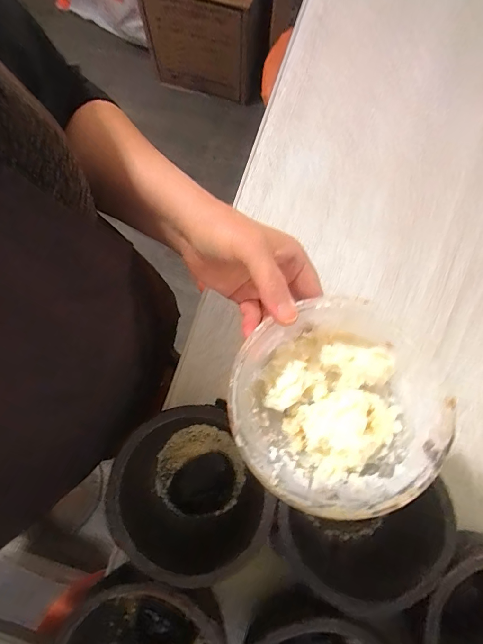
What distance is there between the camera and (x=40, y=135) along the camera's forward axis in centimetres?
18.5

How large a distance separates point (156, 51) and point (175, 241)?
134.3cm

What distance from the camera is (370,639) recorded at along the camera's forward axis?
300 mm

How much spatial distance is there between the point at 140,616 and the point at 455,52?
0.768 metres

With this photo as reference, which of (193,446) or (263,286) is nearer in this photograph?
(263,286)

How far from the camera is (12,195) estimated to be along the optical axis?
0.610 ft

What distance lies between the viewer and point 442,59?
49.4 centimetres

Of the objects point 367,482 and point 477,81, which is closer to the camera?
point 367,482

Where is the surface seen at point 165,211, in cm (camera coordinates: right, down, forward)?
(-6.2, -9.0, 29.4)

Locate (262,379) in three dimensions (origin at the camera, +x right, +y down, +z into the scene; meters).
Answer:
(0.017, 0.047, 0.297)

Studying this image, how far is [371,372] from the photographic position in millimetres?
276

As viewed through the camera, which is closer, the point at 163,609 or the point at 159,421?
the point at 159,421

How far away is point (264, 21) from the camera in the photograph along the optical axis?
1103 mm

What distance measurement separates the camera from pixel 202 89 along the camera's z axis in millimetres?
1470

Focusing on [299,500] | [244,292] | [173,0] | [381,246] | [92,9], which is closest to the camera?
[299,500]

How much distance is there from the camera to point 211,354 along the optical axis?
1.412 ft

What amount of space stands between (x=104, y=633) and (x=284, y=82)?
67.4 cm

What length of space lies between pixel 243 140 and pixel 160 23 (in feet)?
1.683

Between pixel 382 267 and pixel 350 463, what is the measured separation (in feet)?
0.855

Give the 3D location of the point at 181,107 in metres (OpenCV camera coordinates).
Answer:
(-0.264, -0.931, 1.584)

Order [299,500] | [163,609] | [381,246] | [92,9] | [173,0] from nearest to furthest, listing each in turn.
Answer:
[299,500] < [163,609] < [381,246] < [173,0] < [92,9]

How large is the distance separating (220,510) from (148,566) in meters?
0.096

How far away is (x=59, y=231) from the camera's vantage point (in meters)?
0.210
